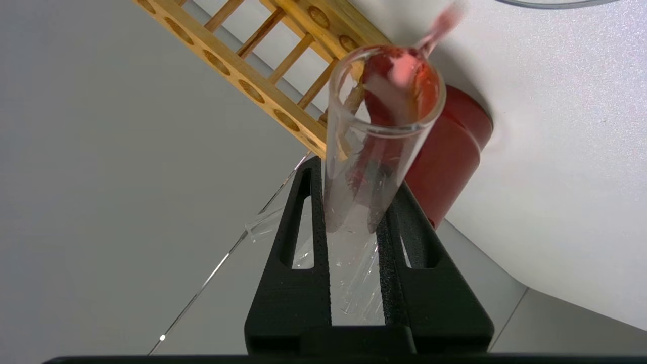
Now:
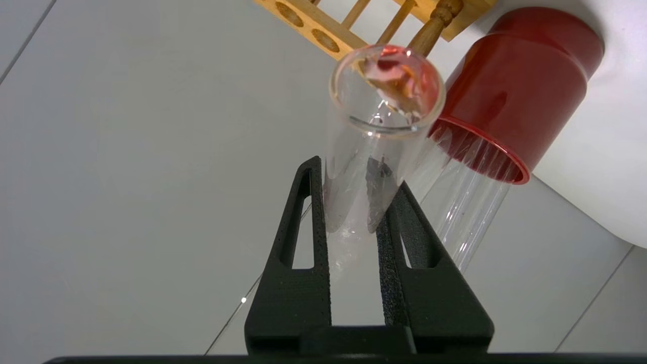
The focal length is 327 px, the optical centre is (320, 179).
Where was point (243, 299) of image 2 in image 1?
[153, 346]
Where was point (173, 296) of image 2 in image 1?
[66, 346]
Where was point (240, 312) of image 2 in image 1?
hidden
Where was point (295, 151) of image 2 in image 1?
[223, 188]
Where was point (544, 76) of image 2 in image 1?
[445, 145]
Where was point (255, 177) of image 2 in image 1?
[177, 213]
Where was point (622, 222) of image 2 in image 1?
[518, 267]
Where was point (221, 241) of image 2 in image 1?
[133, 281]
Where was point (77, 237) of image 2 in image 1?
out of view
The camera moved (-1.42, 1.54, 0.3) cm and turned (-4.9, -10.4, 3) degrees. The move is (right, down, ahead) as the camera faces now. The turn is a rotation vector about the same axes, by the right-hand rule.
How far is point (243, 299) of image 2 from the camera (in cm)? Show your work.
Same point in image 1: (153, 346)
Lens distortion: small
Without the rotation = (153, 346) rotated by (4.9, 10.4, -3) degrees = (234, 308)
Shift in x = 234 - 243 = -9 px, too small to triangulate
Depth by eye ~ 44.6 cm
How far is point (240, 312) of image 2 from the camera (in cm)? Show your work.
Same point in image 1: hidden, so can't triangulate
Depth by eye ~ 44.9 cm
